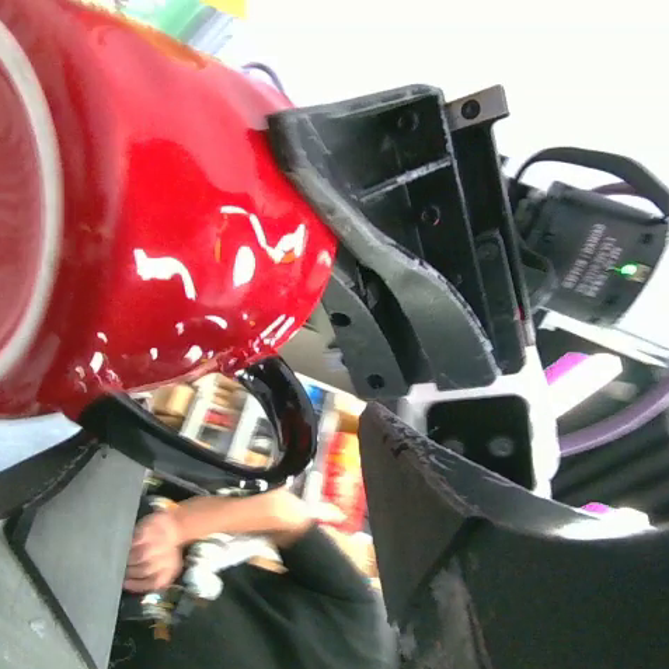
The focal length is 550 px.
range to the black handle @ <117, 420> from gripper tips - 0.050 metres.
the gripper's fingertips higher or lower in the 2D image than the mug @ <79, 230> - Lower.
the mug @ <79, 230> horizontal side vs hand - Left.
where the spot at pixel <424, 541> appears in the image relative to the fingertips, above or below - Below.
